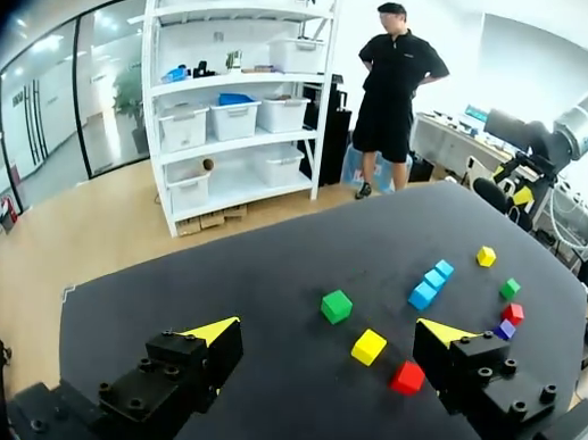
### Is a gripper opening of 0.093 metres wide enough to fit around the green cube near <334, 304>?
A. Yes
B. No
A

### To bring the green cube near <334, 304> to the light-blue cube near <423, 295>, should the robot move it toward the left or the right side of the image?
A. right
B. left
A

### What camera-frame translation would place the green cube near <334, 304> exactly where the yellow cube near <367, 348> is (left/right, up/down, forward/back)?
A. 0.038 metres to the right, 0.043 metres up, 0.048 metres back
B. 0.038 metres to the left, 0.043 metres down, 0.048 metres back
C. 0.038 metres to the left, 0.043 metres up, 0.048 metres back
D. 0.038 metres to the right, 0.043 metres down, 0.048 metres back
D

